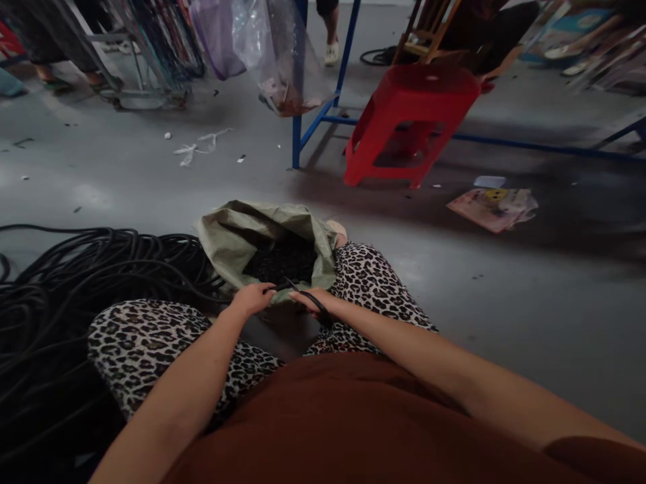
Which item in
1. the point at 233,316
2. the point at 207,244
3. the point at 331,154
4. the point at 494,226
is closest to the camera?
the point at 233,316

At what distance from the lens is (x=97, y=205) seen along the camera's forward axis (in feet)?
2.992

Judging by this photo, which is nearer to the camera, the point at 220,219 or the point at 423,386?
the point at 423,386

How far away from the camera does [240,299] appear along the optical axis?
385 millimetres

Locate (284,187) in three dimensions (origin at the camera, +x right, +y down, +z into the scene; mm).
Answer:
(-207, -384, 1112)

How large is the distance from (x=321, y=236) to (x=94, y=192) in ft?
4.243

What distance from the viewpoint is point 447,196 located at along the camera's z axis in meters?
1.164

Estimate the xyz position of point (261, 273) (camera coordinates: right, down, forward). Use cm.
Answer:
(-20.5, 13.9, 68.3)

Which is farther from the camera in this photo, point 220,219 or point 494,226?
point 494,226

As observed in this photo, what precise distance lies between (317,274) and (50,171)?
5.433 feet

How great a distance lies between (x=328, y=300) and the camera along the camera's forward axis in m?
0.404

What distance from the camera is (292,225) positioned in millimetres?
664

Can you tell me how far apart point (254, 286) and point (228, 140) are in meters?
1.323

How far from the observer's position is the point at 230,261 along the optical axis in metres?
0.599

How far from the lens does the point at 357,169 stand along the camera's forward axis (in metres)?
1.028

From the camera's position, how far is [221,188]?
1.073 m

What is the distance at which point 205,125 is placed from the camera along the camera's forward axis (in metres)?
1.309

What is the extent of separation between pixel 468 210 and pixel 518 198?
16.2 cm

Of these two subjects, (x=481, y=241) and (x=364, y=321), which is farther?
(x=481, y=241)

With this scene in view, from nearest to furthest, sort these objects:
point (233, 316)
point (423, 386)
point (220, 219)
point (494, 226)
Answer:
point (423, 386)
point (233, 316)
point (220, 219)
point (494, 226)

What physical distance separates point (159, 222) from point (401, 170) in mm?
1224

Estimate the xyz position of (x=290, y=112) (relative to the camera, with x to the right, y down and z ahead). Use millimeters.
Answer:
(-115, -607, 732)

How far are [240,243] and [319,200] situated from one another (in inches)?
22.26
